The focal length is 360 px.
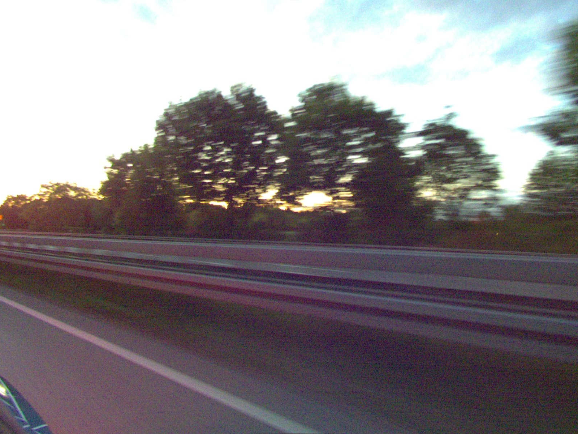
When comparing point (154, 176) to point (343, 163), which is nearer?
point (343, 163)

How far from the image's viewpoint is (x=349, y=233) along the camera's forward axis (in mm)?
22301

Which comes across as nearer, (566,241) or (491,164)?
(566,241)

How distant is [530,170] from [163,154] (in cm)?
3123

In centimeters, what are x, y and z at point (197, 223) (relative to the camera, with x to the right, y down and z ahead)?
(-904, 65, 3569)

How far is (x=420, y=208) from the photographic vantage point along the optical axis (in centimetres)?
2106

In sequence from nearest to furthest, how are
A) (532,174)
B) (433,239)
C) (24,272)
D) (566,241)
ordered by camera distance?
1. (24,272)
2. (566,241)
3. (433,239)
4. (532,174)

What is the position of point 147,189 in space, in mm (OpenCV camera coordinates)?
(-15027, -2798, 38565)

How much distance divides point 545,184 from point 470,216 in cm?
1182

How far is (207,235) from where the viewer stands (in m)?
33.7

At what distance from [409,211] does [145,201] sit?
96.9ft

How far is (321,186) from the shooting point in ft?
70.6

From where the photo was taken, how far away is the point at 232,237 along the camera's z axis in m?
30.9

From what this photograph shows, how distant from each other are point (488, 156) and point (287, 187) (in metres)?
12.0

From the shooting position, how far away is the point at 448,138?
1831 centimetres

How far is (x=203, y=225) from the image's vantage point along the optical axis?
34372mm

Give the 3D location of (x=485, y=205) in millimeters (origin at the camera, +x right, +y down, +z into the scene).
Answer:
(10424, -603, 18929)

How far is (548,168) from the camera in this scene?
26641mm

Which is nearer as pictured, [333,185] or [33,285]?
[33,285]

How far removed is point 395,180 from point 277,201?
10.7 metres

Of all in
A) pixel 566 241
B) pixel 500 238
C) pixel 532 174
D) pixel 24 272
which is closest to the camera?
pixel 24 272

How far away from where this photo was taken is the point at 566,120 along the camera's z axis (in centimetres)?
1515

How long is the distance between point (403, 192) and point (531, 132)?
23.4ft
